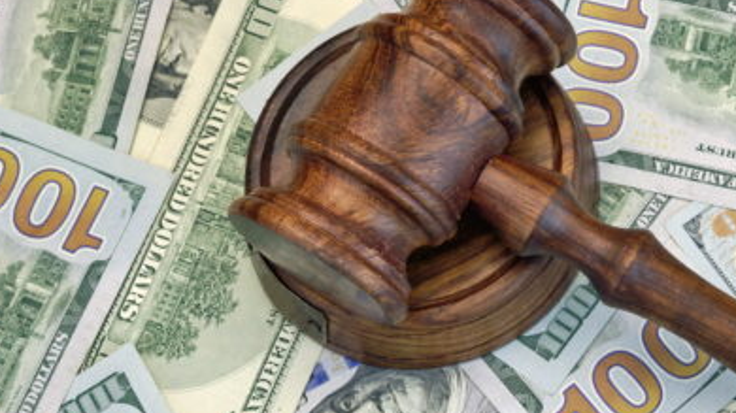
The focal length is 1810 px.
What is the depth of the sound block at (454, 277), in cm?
48.9
